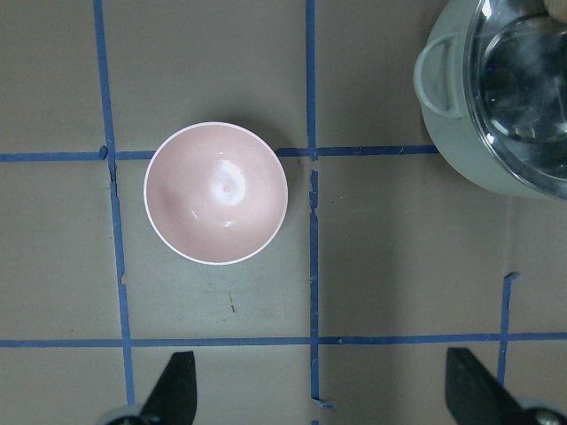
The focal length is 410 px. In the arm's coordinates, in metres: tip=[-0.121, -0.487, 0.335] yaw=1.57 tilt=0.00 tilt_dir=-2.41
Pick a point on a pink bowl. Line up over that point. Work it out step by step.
Pink bowl: at (215, 185)
Spot straight below the gripper: (299, 230)
Offset right in the image ≈ -0.097 m
Offset up in the image ≈ 0.057 m
Image right, in the arm's axes = (cos(yaw), sin(yaw)) = (cos(1.57), sin(1.57)) = (0.001, 1.000)
Image up, in the arm's axes = (-sin(yaw), cos(yaw)) = (-1.000, 0.001)
Move = offset right * image right + offset up * image up = -0.097 * (0.001, 1.000) + 0.057 * (-1.000, 0.001) = (-0.057, -0.097) m
Goal = tip + move = (-0.121, -0.487) + (-0.057, -0.097) = (-0.178, -0.584) m
Distance to move = sqrt((-0.057)^2 + (-0.097)^2) = 0.113 m
Lined up already (within 0.02 m)? 0.113 >= 0.02, so no
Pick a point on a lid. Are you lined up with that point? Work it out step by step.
Lid: at (516, 46)
Spot straight below the gripper: (299, 230)
Offset right in the image ≈ 0.228 m
Offset up in the image ≈ 0.195 m
Image right, in the arm's axes = (cos(yaw), sin(yaw)) = (cos(1.57), sin(1.57)) = (0.001, 1.000)
Image up, in the arm's axes = (-sin(yaw), cos(yaw)) = (-1.000, 0.001)
Move = offset right * image right + offset up * image up = 0.228 * (0.001, 1.000) + 0.195 * (-1.000, 0.001) = (-0.195, 0.228) m
Goal = tip + move = (-0.121, -0.487) + (-0.195, 0.228) = (-0.316, -0.259) m
Distance to move = sqrt((-0.195)^2 + 0.228^2) = 0.300 m
Lined up (within 0.02 m)? 0.300 >= 0.02, so no
